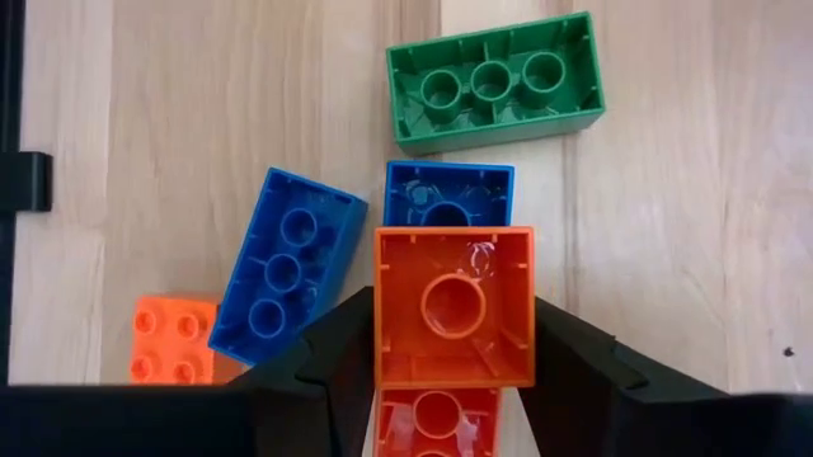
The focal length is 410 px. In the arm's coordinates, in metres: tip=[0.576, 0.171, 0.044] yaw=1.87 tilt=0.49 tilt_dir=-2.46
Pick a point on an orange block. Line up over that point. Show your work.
Orange block: at (454, 305)
Spot straight below the gripper: (448, 299)
Offset right in the picture ≈ 0.003 m
Offset up in the picture ≈ 0.001 m
Picture right, in the arm's axes = (cos(yaw), sin(yaw)) = (cos(1.87), sin(1.87)) = (-0.295, 0.956)
Picture up, in the arm's axes = (-sin(yaw), cos(yaw)) = (-0.956, -0.295)
Move = offset right · picture right + offset up · picture up = 0.003 · (-0.295, 0.956) + 0.001 · (-0.956, -0.295) = (-0.002, 0.003) m
Goal = tip + move = (0.576, 0.171) + (-0.002, 0.003) = (0.574, 0.174) m
Distance to move = √((-0.002)² + 0.003²) = 0.004 m
Lined up before the move (within 0.02 m)? 0.004 < 0.02, so yes
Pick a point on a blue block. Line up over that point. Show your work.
Blue block: at (286, 282)
Spot straight below the gripper: (448, 299)
Offset right in the picture ≈ -0.057 m
Offset up in the picture ≈ 0.004 m
Picture right, in the arm's axes = (cos(yaw), sin(yaw)) = (cos(1.87), sin(1.87)) = (-0.295, 0.956)
Picture up, in the arm's axes = (-sin(yaw), cos(yaw)) = (-0.956, -0.295)
Move = offset right · picture right + offset up · picture up = -0.057 · (-0.295, 0.956) + 0.004 · (-0.956, -0.295) = (0.013, -0.056) m
Goal = tip + move = (0.576, 0.171) + (0.013, -0.056) = (0.589, 0.115) m
Distance to move = √(0.013² + (-0.056)²) = 0.057 m
Lined up before the move (within 0.02 m)? 0.057 ≥ 0.02, so no
